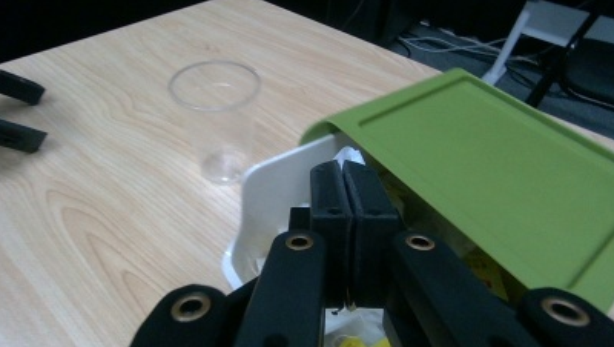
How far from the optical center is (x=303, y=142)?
0.193 meters

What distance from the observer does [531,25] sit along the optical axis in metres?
1.486

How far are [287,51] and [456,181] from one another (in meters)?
0.403

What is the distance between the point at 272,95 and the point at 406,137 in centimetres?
26.8

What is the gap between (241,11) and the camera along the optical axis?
1.950 ft

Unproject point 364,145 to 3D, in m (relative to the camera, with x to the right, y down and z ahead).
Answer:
(0.029, -0.015, 0.171)

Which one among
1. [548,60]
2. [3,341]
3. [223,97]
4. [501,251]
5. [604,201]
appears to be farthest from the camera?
[548,60]

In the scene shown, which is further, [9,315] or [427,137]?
[9,315]

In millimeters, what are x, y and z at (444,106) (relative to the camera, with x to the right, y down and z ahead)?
(85, -42, 207)

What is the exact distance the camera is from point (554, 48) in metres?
1.726

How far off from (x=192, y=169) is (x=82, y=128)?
5.44 inches

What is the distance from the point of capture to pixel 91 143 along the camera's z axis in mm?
335

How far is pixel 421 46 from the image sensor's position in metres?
1.912

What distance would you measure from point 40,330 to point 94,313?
0.101ft

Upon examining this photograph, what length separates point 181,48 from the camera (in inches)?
19.09

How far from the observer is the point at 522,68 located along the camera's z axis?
1812mm

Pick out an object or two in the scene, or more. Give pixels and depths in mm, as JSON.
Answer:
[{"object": "white box", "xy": [278, 181], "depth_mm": 186}]

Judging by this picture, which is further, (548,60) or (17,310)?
(548,60)
